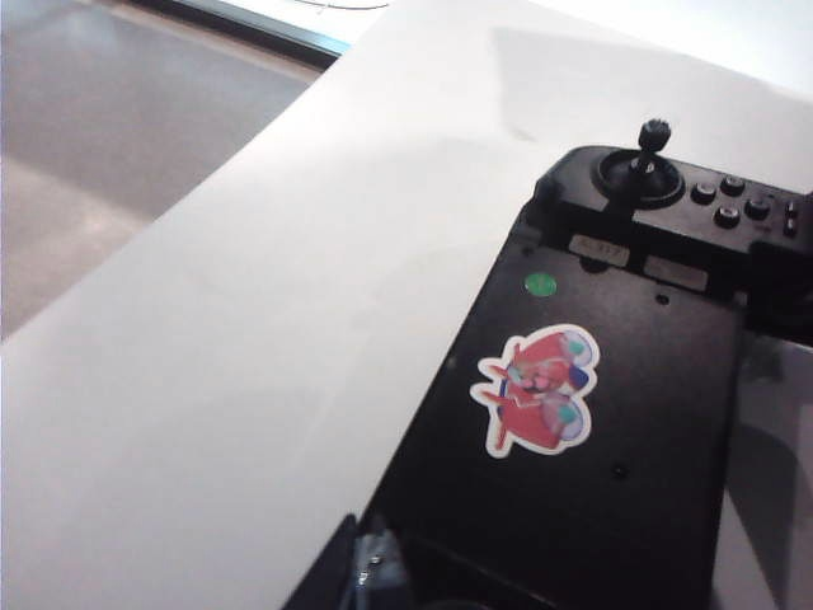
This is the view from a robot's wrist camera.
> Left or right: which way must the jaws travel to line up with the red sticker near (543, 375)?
right
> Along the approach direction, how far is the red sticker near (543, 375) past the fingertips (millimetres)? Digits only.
71
